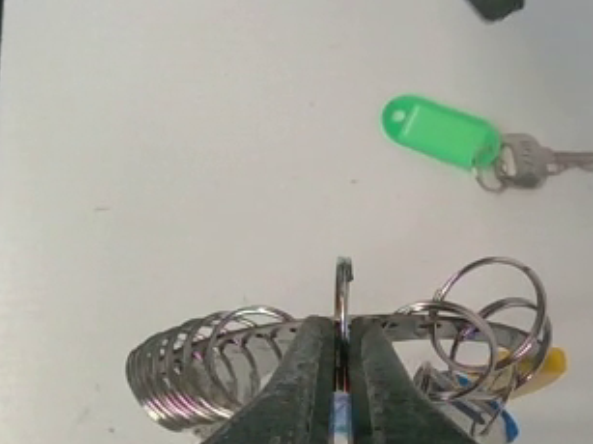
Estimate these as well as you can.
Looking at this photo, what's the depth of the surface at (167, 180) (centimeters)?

About 31.8 centimeters

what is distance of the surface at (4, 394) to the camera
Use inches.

About 11.1 inches

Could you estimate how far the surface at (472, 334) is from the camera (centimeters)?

About 15.2 centimeters

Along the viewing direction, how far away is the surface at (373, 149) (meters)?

About 0.328 meters

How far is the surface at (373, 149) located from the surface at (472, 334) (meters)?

About 0.184 meters

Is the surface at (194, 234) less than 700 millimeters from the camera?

Yes

